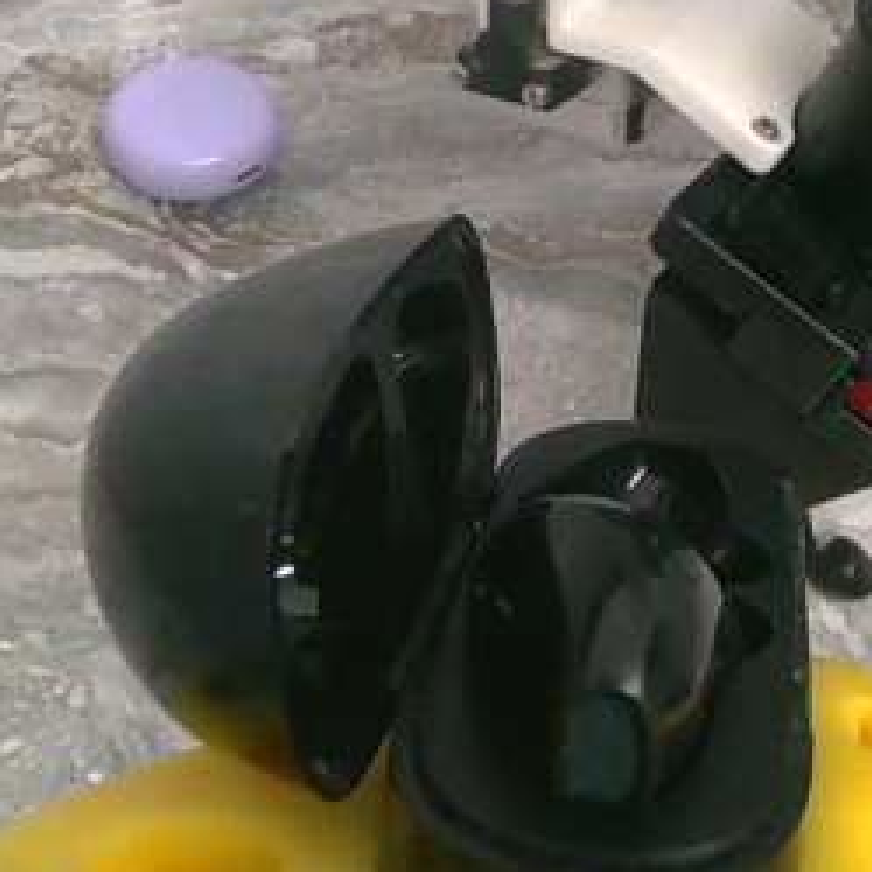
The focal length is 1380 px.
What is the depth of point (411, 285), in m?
0.084
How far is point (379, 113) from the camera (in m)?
0.427
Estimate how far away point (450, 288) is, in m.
0.088
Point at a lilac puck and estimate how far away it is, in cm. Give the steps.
Location: (190, 127)
Edge pixels: (103, 129), (278, 129)
Size in the image = 278 - 103 = 175 px
Actual size ≈ 4.8 cm
Depth = focal length * actual size / size in the image = 1380 * 4.8 / 175 = 37.9 cm
